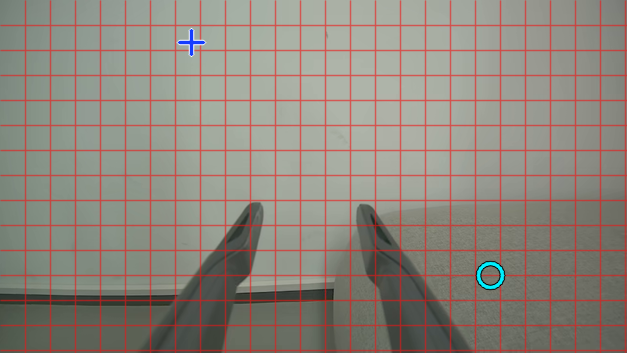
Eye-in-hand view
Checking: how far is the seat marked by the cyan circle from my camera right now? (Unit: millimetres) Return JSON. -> {"value_mm": 229}
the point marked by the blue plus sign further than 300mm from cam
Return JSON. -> {"value": true}
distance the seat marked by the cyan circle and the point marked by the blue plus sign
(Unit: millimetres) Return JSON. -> {"value_mm": 510}
